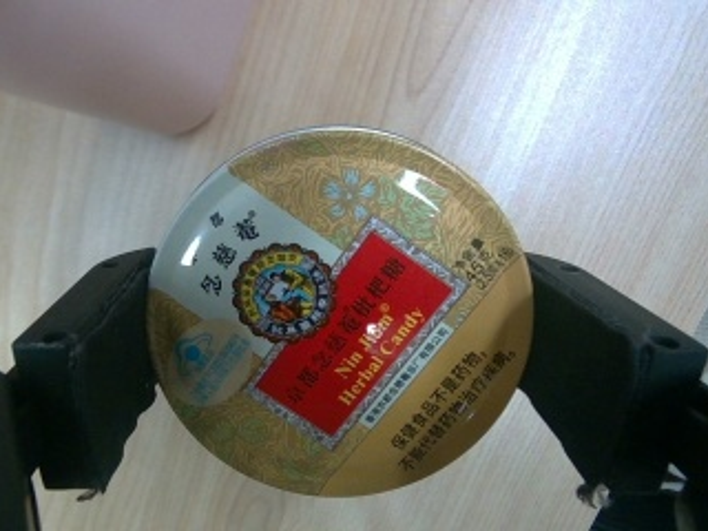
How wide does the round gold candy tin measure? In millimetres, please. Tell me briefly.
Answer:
The span of the round gold candy tin from edge to edge is 68 millimetres.
